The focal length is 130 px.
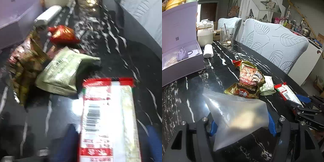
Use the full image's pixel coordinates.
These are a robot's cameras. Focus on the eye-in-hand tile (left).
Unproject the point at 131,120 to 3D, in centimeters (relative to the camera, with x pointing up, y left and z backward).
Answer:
(-3.5, -4.3, -10.6)

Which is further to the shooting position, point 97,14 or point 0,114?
point 97,14

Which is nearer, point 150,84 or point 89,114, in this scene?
point 89,114

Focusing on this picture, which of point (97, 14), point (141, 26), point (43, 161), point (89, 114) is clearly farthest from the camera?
point (97, 14)

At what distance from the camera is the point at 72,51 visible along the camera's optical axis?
182 mm

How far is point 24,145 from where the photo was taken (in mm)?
123

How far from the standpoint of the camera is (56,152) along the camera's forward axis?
0.251 ft

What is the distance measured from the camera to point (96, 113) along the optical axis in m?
0.118

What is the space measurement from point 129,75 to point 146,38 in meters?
0.114

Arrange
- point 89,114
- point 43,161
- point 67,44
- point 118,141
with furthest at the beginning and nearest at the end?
point 67,44
point 89,114
point 118,141
point 43,161

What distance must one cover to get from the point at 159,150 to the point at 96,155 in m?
0.048

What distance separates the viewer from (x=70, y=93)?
0.155 meters

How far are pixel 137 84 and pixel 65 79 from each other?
0.283 feet

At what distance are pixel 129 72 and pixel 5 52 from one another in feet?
0.935

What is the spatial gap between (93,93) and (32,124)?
78mm

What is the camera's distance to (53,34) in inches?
8.52

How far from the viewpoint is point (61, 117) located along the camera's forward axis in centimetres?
13.8

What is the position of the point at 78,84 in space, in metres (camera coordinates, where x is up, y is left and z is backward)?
(-0.005, 0.002, -0.166)

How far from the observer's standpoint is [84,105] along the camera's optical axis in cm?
12.9

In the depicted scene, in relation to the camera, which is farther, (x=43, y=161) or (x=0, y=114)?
(x=0, y=114)

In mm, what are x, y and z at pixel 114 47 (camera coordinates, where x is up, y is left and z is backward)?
(56, -53, -209)

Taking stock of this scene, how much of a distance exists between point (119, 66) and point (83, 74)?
5.1cm

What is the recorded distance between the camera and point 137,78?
15.5 cm
